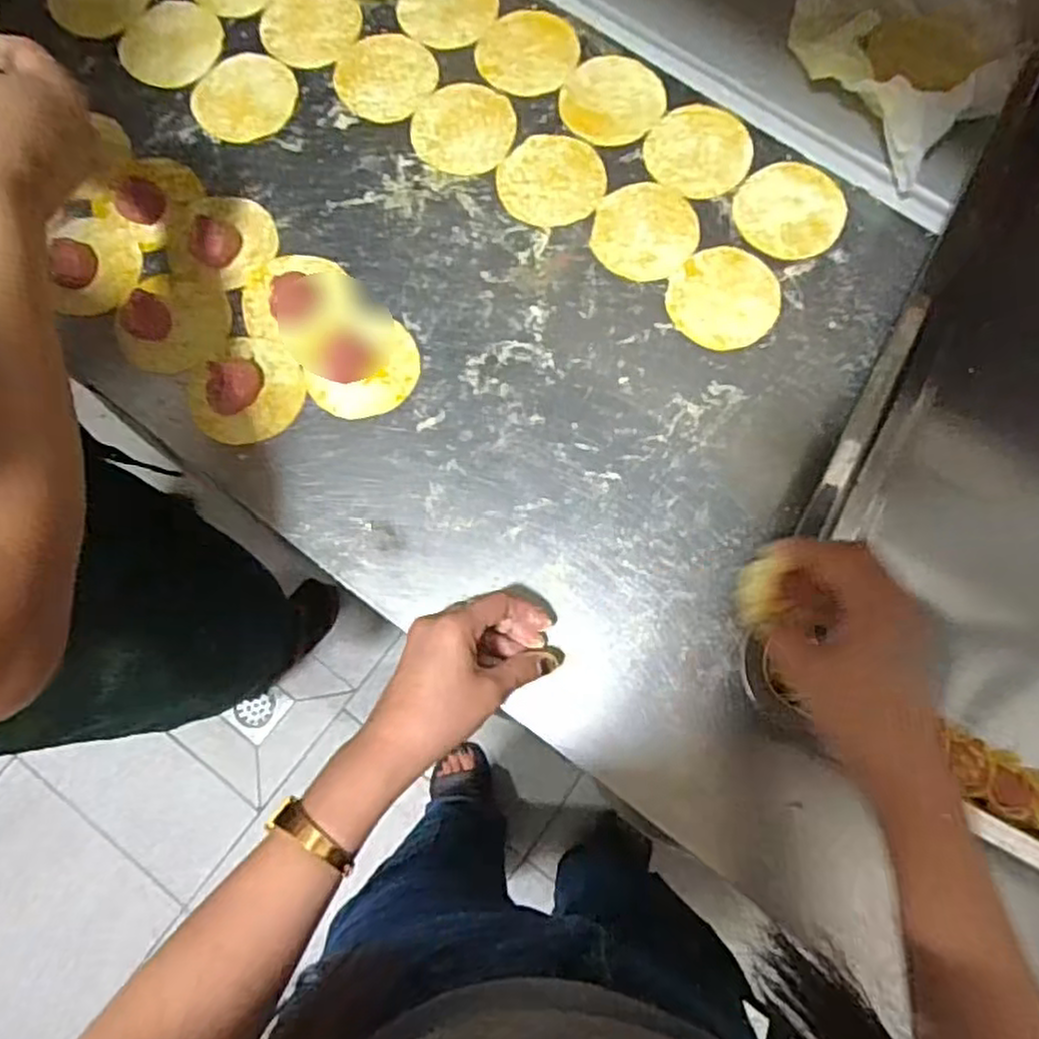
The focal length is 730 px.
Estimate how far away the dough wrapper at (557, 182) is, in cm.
58.3
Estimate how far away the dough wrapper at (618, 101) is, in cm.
59.8
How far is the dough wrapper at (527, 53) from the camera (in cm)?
60.7
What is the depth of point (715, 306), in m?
0.557
